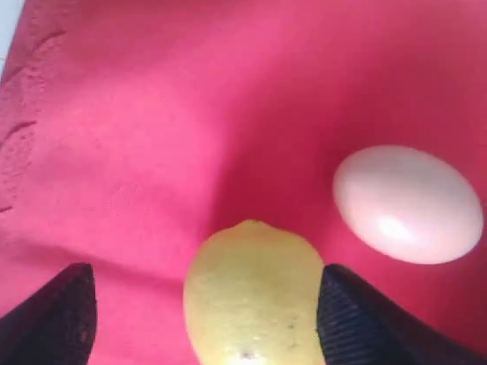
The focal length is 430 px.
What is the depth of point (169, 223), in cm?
19.1
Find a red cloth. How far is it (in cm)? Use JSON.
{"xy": [169, 113], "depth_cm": 18.5}
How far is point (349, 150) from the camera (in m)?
0.189
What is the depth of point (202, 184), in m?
0.189
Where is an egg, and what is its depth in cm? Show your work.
Position in the image: (408, 204)
Edge pixels: (385, 254), (431, 155)
Size in pixels = sqrt((431 - 385)**2 + (254 - 155)**2) = 109 px
True size ~ 4.2 cm
Distance from the camera = focal length * true size / size in pixels = 430 * 4.2 / 109 = 16.6 cm
